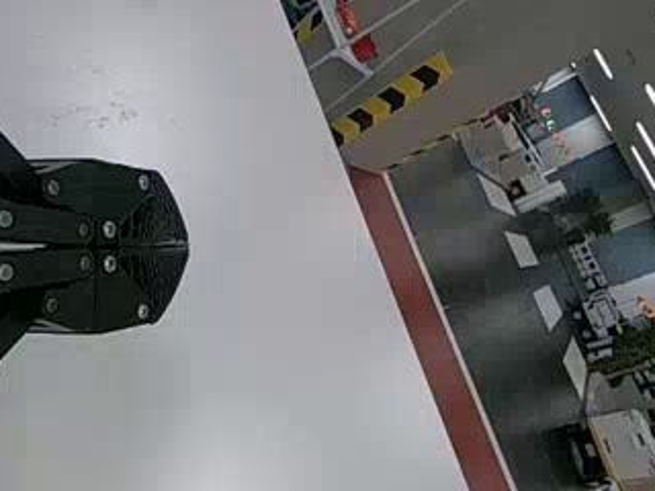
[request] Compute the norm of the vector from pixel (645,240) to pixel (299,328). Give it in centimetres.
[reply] ~1408.7 cm
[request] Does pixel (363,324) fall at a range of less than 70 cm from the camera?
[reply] yes
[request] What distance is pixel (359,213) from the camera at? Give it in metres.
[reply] ~0.527 m
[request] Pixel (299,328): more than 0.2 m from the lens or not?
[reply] yes
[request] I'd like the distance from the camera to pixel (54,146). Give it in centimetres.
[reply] ~24.7 cm
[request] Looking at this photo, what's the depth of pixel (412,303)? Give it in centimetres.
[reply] ~263.9 cm
